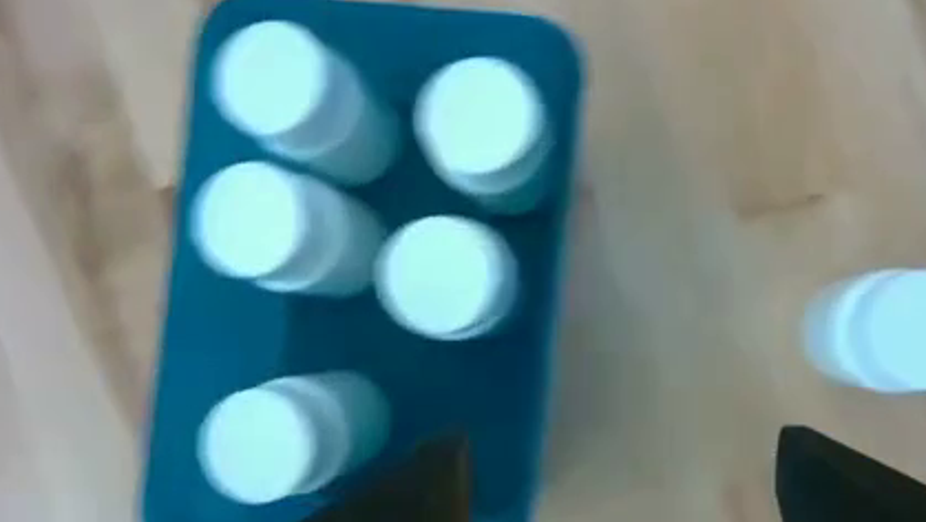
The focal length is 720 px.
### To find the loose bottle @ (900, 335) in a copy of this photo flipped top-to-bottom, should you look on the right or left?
right

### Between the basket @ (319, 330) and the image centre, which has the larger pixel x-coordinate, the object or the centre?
the centre

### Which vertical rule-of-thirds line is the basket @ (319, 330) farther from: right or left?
right

